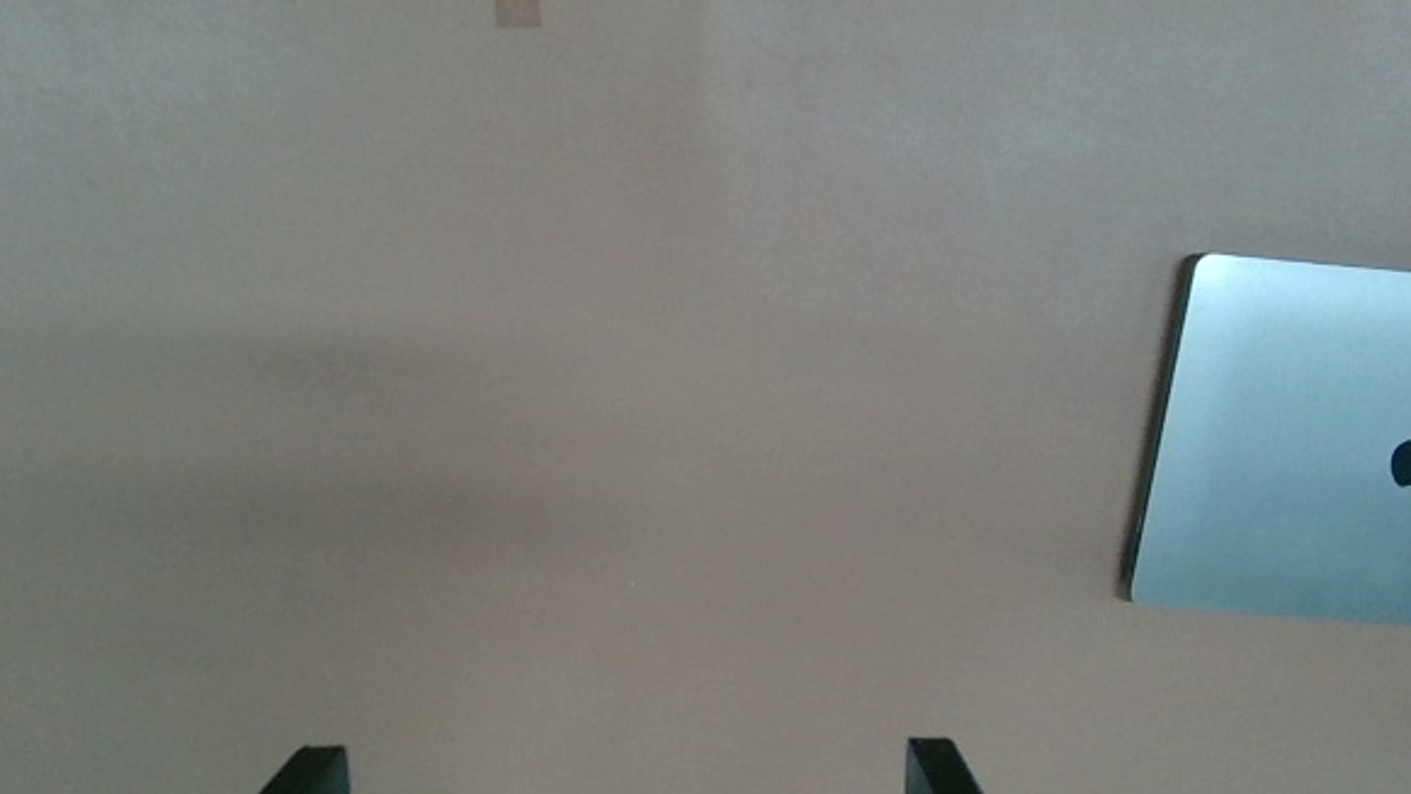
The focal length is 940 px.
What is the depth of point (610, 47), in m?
0.50
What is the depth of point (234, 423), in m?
0.54
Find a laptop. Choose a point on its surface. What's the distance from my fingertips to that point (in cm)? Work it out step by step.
Where the fingertips would meet: pixel (633, 759), depth ~ 16.4 cm
Laptop: pixel (1302, 489), depth ~ 55.2 cm
Forward = object depth - fingertip depth = 55.2 - 16.4 = 38.8 cm
Right of the fingertips ~ 37.1 cm
Down from the fingertips ~ -1.2 cm
Total distance = sqrt(forward**2 + right**2 + down**2) = sqrt(38.8**2 + 37.1**2 + (-1.2)**2) = 53.7 cm
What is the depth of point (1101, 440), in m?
0.55
